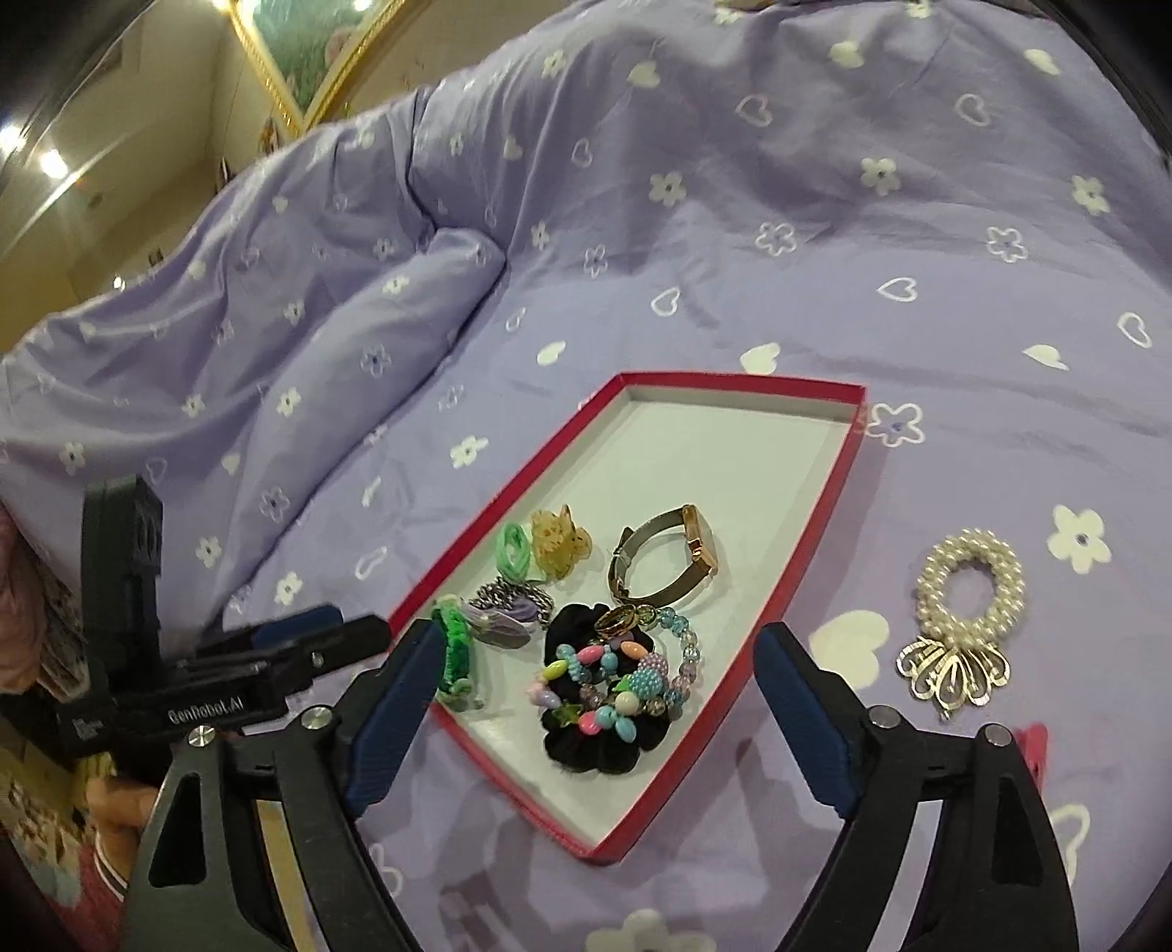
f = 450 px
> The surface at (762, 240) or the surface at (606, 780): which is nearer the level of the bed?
It's the surface at (606, 780).
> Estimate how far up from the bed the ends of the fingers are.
The tips are 8.1 centimeters up.
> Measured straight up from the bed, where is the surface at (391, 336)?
Its height is 10.3 centimeters.
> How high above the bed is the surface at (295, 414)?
It's 10.7 centimeters up.
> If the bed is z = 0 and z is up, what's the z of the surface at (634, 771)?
Its height is 0.0 centimeters.
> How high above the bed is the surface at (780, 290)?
Its height is 2.8 centimeters.
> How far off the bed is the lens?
It's 18.8 centimeters up.
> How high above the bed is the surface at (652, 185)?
Its height is 14.4 centimeters.
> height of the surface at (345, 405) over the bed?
Its height is 6.9 centimeters.
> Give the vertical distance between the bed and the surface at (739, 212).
Its height is 9.3 centimeters.
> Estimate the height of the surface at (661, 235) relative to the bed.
It's 8.5 centimeters up.
